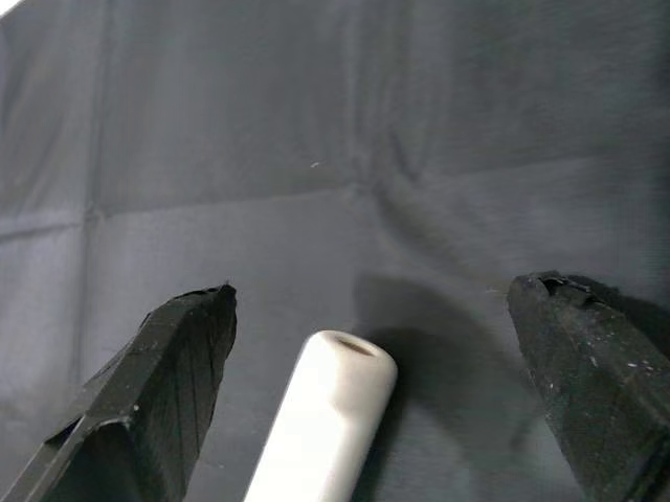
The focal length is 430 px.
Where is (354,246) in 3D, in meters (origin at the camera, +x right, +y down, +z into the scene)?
(0.007, 0.000, 0.150)

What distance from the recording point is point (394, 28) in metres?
0.150

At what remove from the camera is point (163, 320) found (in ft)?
0.250

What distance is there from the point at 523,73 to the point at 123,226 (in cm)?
22.2

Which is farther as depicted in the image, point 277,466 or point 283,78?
point 283,78

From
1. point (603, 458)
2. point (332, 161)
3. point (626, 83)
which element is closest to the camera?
point (603, 458)

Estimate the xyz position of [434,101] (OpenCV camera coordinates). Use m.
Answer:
(0.033, -0.047, 0.137)

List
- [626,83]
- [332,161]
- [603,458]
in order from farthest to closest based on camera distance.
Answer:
[332,161] → [626,83] → [603,458]

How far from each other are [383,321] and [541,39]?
0.095 metres

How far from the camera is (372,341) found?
0.139 metres

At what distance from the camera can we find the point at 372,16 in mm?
155

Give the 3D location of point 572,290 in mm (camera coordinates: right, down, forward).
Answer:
(48, 9, 85)

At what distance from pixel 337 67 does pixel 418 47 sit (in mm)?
34

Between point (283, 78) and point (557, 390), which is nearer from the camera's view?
point (557, 390)

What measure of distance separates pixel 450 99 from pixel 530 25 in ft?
0.094

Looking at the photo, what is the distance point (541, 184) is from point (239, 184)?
5.02 inches

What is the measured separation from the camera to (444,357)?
12.6 cm

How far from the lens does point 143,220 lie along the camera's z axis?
0.773 feet

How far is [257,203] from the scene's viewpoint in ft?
0.606

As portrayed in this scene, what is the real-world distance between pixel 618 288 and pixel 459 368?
46mm

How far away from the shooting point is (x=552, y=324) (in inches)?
3.18

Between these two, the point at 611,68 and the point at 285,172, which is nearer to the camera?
the point at 611,68

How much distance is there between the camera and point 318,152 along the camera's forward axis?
0.539 ft
